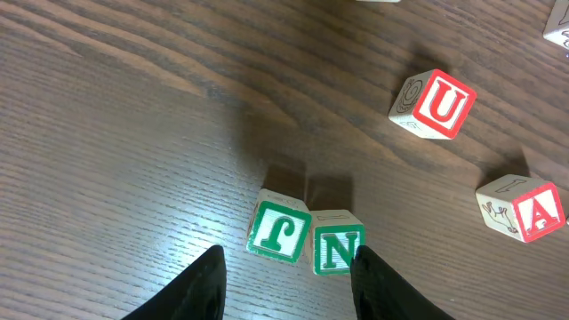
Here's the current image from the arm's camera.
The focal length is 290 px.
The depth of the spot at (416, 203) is 7.8 inches.
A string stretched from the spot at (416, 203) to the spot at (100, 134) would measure 8.1 inches.
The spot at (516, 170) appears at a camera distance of 8.0 inches.
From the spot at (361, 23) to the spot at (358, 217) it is 4.9 inches.
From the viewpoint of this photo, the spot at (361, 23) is 7.1 inches away.
